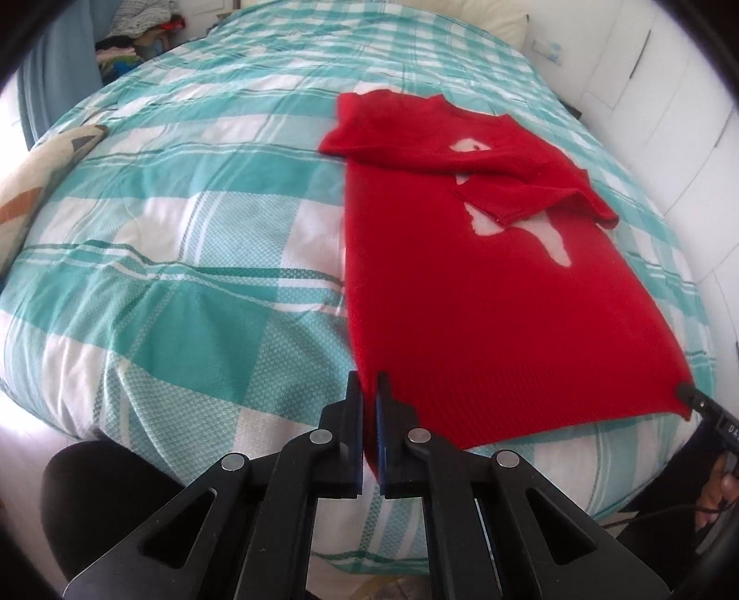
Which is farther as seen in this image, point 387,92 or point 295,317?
point 387,92

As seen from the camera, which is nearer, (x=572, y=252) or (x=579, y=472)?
(x=579, y=472)

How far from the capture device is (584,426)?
0.152 meters

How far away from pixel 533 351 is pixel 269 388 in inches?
6.74

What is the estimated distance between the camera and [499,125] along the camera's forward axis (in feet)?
1.200

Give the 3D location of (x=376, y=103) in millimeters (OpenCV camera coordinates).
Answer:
(14, -275, 314)

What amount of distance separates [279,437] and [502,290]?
180 mm

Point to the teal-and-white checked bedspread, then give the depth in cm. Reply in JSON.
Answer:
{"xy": [185, 277], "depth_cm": 16.6}

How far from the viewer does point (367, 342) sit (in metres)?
0.153

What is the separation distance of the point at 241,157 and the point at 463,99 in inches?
16.86

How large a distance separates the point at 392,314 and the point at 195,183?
0.225 meters

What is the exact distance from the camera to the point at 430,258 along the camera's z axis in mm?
205

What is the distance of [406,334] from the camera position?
167 millimetres

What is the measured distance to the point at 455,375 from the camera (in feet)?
0.510

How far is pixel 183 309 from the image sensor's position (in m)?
0.153

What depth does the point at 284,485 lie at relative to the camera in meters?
0.058

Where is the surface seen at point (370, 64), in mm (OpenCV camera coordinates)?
(10, -552, 473)

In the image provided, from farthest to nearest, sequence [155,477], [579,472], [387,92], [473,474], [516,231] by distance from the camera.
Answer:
[387,92], [516,231], [579,472], [155,477], [473,474]

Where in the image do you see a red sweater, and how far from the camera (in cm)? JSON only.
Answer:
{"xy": [467, 277], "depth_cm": 19.9}
